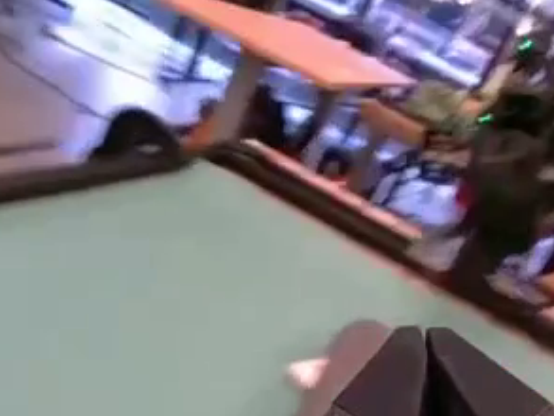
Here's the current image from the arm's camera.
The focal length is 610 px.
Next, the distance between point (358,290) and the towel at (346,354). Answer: It comes to 214 millimetres.
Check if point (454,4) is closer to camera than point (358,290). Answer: No
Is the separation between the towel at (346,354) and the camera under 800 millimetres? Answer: Yes
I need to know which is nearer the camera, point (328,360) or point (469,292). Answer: Pretty sure it's point (328,360).
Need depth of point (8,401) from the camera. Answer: Maybe 338 millimetres.
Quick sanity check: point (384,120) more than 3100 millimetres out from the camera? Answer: No
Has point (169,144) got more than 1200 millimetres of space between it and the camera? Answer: No
